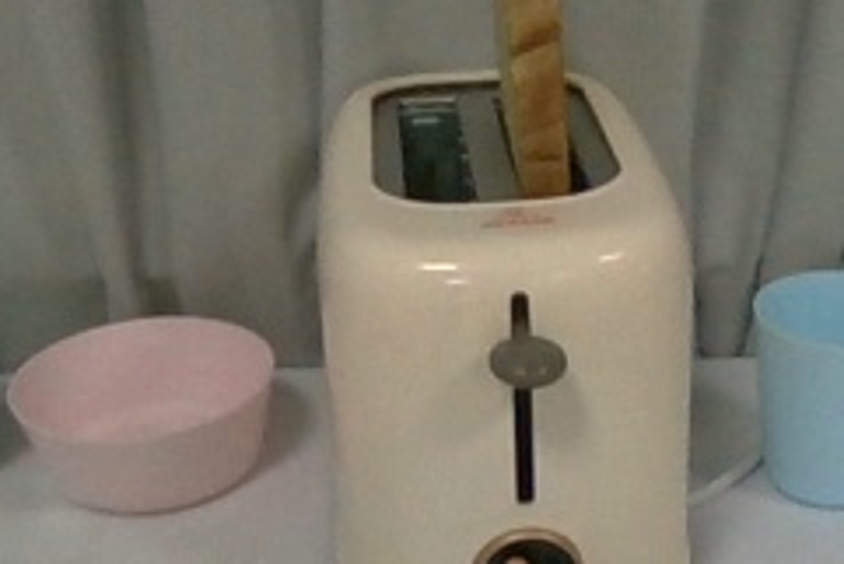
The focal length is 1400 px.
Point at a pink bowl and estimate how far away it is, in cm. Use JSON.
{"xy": [124, 404], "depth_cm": 67.5}
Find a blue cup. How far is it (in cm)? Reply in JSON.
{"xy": [842, 450], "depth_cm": 58.7}
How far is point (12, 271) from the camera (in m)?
0.686
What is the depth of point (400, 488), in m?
0.480
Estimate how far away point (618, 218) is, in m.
0.463
